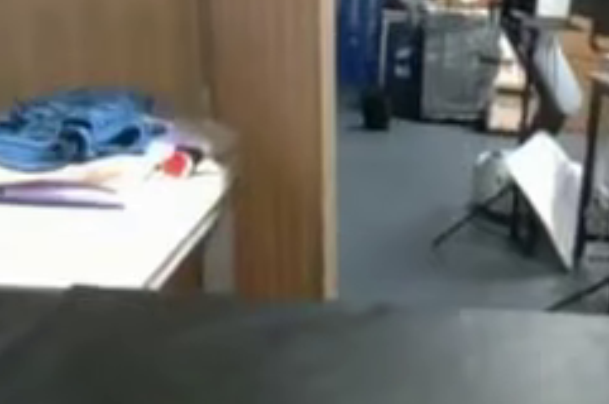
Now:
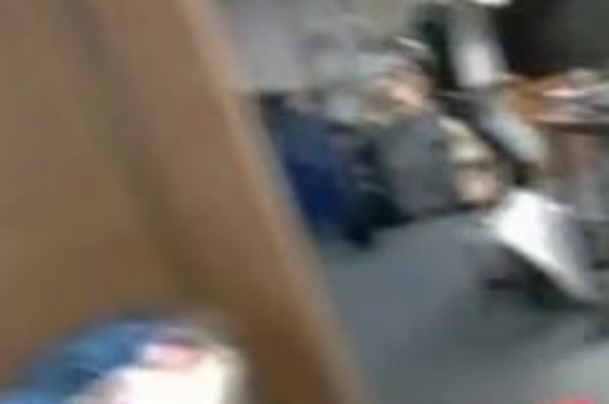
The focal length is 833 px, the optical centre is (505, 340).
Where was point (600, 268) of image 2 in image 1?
[592, 239]
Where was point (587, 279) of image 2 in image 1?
[569, 242]
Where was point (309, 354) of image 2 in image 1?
[301, 210]
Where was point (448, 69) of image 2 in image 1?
out of view
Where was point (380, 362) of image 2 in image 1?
[350, 244]
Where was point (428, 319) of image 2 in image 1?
[411, 222]
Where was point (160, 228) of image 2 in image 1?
[196, 27]
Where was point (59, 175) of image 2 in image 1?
out of view
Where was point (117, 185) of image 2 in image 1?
out of view
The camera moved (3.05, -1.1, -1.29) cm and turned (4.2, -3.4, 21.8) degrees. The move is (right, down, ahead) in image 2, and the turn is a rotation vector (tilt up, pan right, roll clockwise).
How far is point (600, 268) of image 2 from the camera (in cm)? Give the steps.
In image 1: (592, 239)
Lens distortion: small
Corrected for the turn = (592, 239) rotated by (-4.2, 3.4, -21.8) degrees = (608, 264)
Parallax in x = 608 - 600 = 8 px, too small to triangulate
Depth ≈ 346.4 cm
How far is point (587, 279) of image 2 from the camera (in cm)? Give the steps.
In image 1: (569, 242)
Lens distortion: small
Corrected for the turn = (569, 242) rotated by (-4.2, 3.4, -21.8) degrees = (588, 276)
Parallax in y = 276 - 279 = -3 px, too small to triangulate
Depth ≈ 338.4 cm
